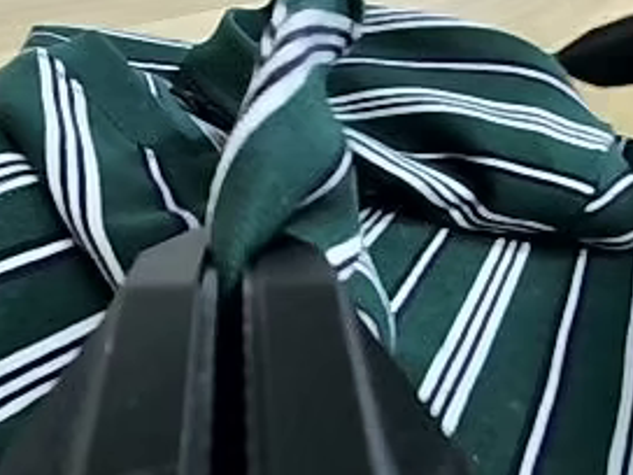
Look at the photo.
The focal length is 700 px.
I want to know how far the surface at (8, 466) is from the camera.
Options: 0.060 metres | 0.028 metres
0.060 metres
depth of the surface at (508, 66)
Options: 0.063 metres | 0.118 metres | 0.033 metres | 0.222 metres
0.222 metres
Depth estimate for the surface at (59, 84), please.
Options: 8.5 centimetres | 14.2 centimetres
14.2 centimetres
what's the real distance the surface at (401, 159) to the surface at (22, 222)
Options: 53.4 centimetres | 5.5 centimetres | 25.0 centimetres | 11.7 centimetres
11.7 centimetres
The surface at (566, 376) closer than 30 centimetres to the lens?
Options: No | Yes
Yes
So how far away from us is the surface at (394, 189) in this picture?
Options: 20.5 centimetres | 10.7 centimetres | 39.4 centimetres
20.5 centimetres
